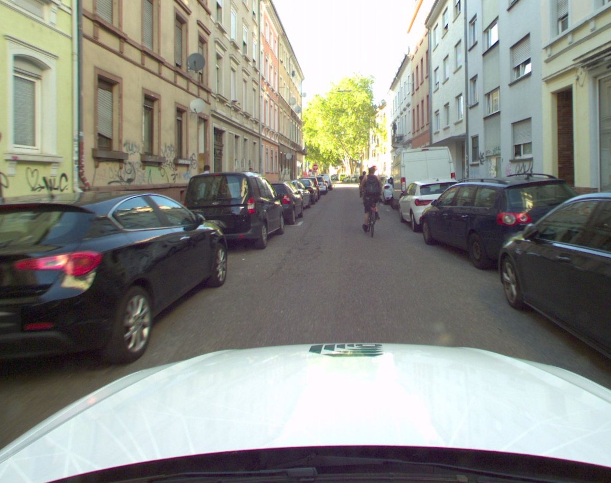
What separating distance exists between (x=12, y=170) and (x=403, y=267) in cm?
713

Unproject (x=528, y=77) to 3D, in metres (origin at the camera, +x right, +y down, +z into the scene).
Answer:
(7.13, -5.13, 13.12)

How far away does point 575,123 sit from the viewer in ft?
34.5

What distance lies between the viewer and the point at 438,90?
26248mm

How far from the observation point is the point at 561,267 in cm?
388

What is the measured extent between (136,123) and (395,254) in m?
8.58

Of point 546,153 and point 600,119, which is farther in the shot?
point 546,153

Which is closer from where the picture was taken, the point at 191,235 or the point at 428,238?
the point at 191,235

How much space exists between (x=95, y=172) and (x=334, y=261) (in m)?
6.63

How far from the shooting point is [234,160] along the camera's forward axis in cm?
2399

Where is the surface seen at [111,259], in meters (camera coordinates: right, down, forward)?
(-1.54, 0.12, 3.78)

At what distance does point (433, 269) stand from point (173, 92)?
11.9 meters

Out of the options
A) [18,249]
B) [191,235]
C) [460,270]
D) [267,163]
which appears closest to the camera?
[18,249]

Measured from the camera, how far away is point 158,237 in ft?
15.5

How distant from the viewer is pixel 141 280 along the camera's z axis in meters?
4.42

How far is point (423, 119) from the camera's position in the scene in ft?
107

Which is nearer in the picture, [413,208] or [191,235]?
[191,235]

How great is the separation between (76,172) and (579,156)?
39.0ft

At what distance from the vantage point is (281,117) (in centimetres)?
4105

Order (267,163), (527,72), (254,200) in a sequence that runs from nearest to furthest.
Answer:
(254,200)
(527,72)
(267,163)

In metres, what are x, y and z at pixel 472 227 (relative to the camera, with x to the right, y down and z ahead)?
(2.90, -0.24, 7.55)

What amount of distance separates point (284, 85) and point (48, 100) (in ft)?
119

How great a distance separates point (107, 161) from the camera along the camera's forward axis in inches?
451
